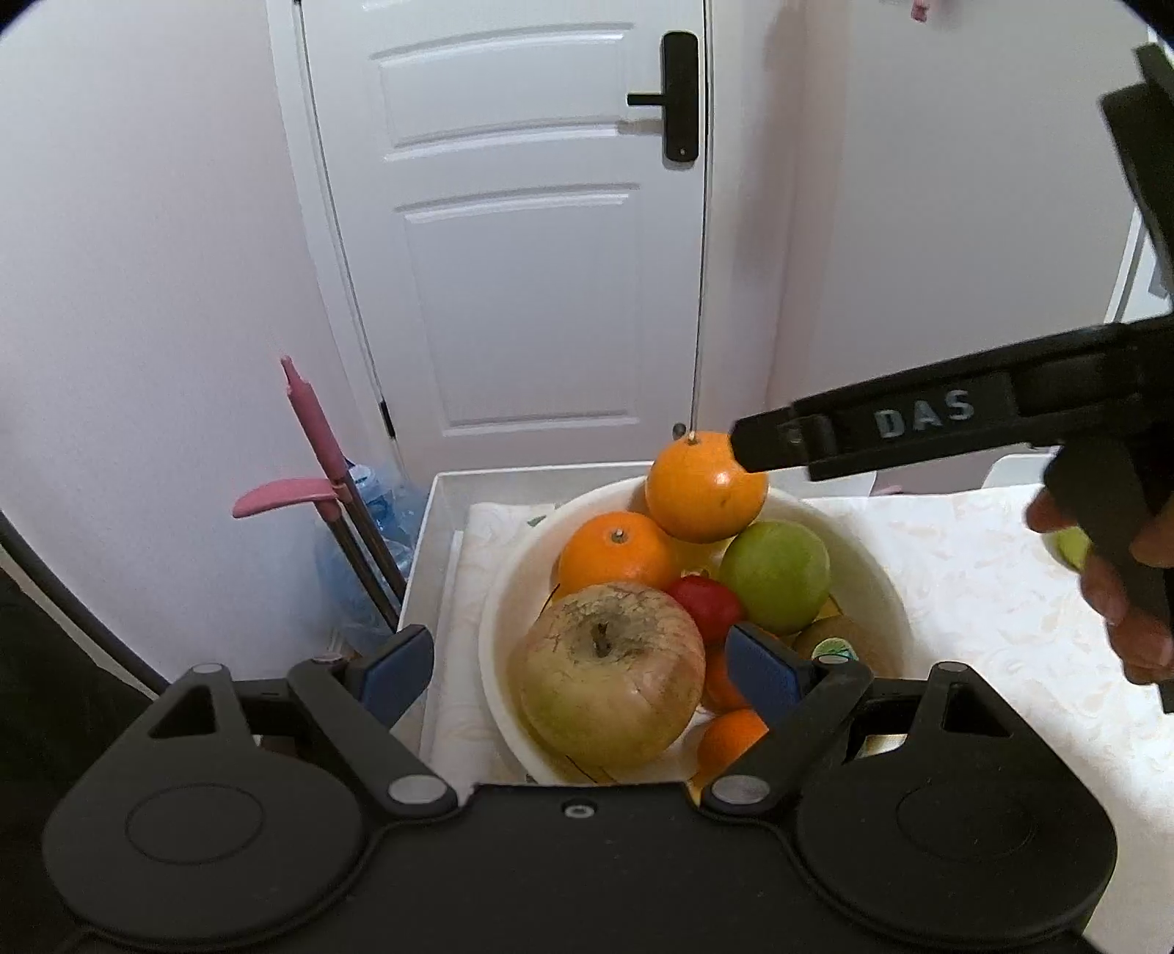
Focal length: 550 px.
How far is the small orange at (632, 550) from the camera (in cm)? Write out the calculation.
Actual span ≈ 5.3 cm
Edge pixels: (559, 556), (672, 548)
Span in the image = sqrt((672 - 559)^2 + (556 - 548)^2) = 113 px
Distance = focal length * actual span / span in the image = 550 * 5.3 / 113 = 25.8 cm
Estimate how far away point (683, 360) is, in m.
1.22
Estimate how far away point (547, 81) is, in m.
0.78
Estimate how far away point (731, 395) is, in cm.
128.8
